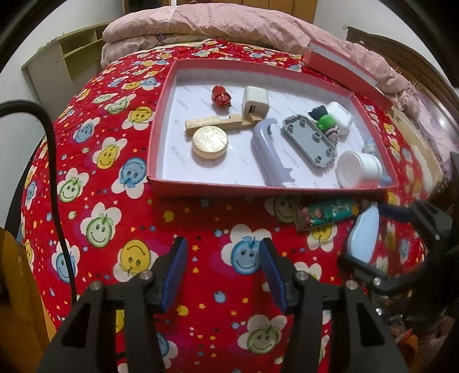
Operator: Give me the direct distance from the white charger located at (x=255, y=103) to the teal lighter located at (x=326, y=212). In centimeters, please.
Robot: My estimate is 12.2 centimeters.
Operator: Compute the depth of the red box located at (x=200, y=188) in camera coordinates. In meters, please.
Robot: Roughly 0.111 meters.
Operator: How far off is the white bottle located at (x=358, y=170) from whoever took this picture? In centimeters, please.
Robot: Roughly 12.7 centimeters from the viewpoint.
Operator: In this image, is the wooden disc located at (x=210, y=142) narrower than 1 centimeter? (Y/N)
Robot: N
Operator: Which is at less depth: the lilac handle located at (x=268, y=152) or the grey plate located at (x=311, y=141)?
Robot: The lilac handle is closest.
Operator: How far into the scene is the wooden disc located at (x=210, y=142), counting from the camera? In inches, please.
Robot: I'd say 5.6 inches.
